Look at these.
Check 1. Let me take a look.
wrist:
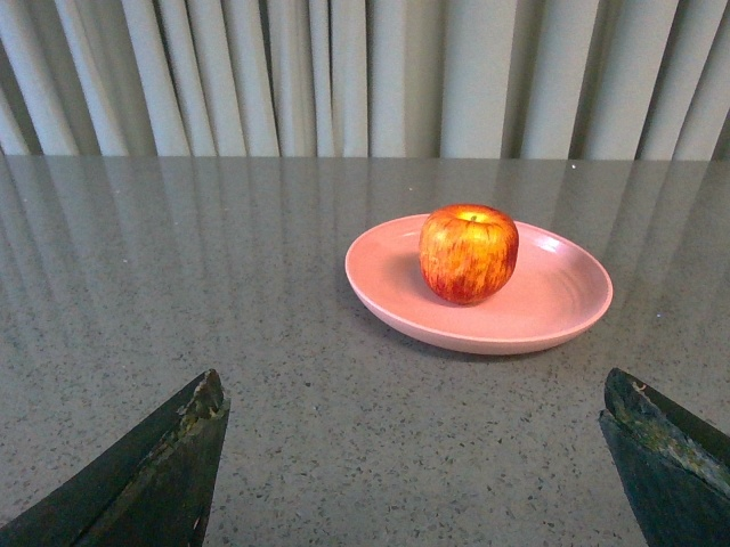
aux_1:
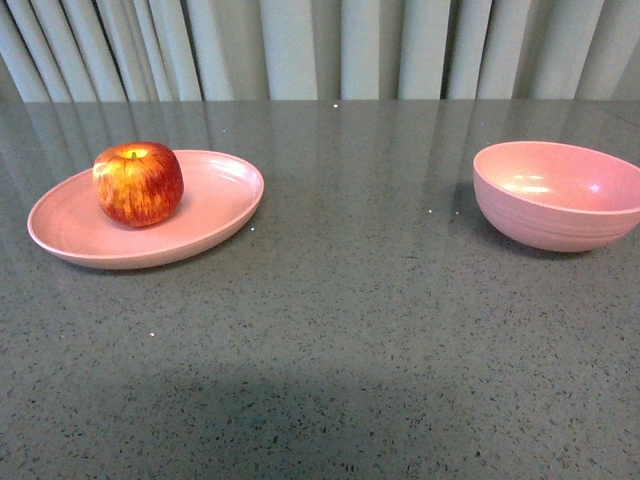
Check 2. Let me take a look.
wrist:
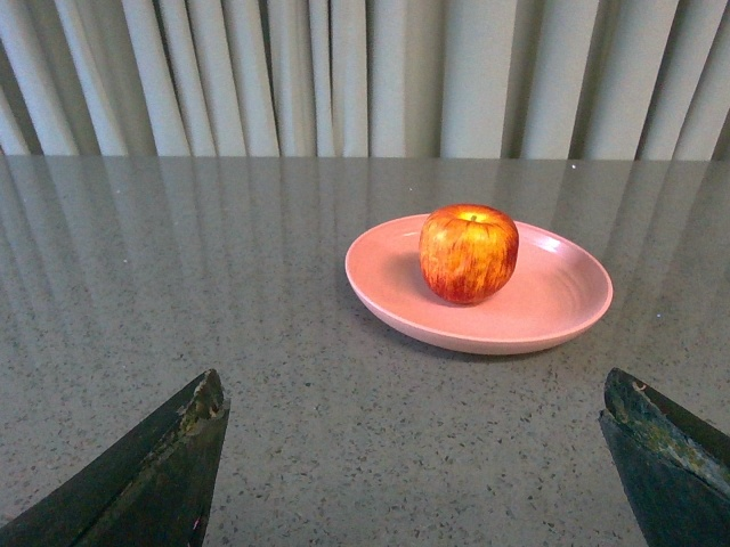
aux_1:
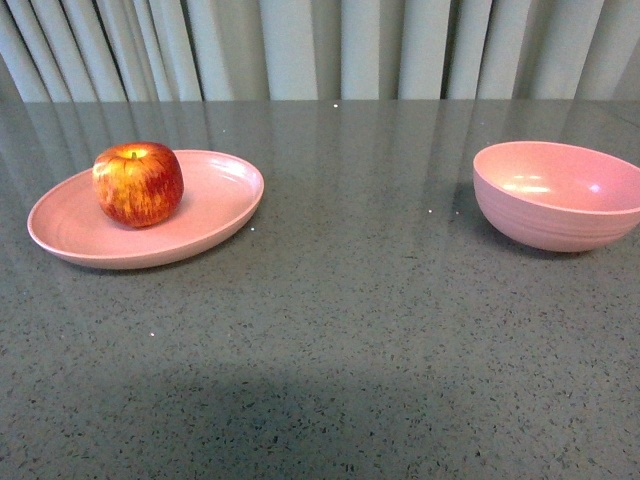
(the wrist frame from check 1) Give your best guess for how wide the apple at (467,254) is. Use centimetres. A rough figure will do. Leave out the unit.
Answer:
7
